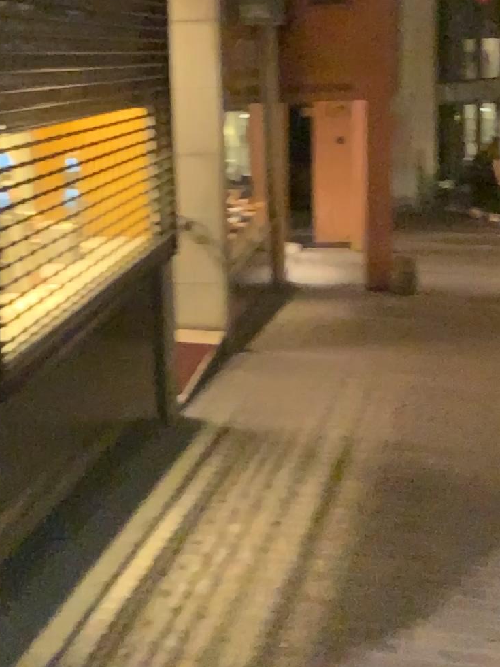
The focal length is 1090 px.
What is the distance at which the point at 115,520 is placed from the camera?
469cm

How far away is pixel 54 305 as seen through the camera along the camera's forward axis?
4.18 metres

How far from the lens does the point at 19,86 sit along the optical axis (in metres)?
3.68

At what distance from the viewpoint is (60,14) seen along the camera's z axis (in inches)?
160

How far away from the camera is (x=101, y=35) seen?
4.54 m

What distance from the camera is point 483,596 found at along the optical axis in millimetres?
4091

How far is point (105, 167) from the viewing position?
469 centimetres

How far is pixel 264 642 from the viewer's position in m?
3.67

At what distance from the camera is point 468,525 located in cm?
478
